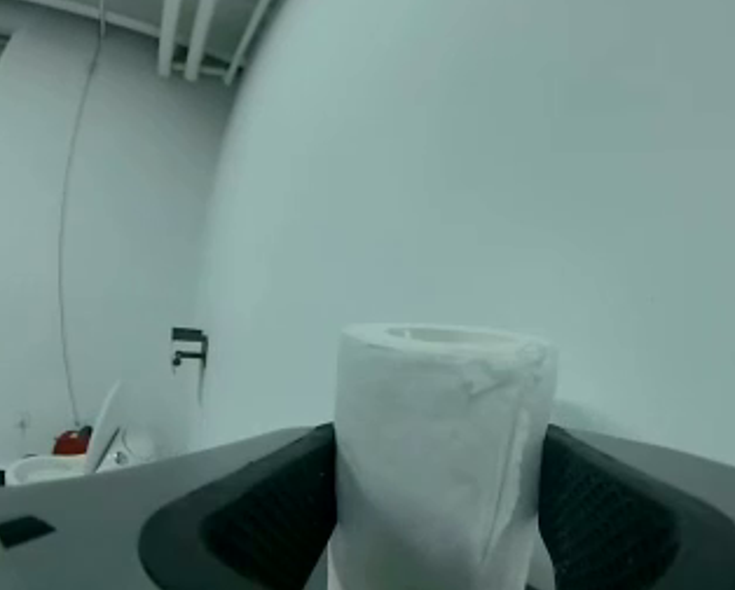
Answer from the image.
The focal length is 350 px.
- Quick one: depth of the point at (125, 324)?
- Approx. 182.1cm.
- Checking: how far is the roll at (441, 467) from the point at (378, 225)?
- Approx. 20.2cm.
- the depth at the roll at (441, 467)?
- Approx. 7.8cm.
- Looking at this photo, what's the depth of the point at (560, 127)?
- Approx. 13.1cm.
- I need the actual distance from the point at (319, 335) to the point at (492, 55), not the on-screen one.
- Approx. 26.3cm.
- Work out how far the point at (378, 225) is from the camera's viewpoint.
- Approx. 25.9cm.
- How far away does the point at (696, 19) sit from the point where this was shot?
- Approx. 7.4cm.
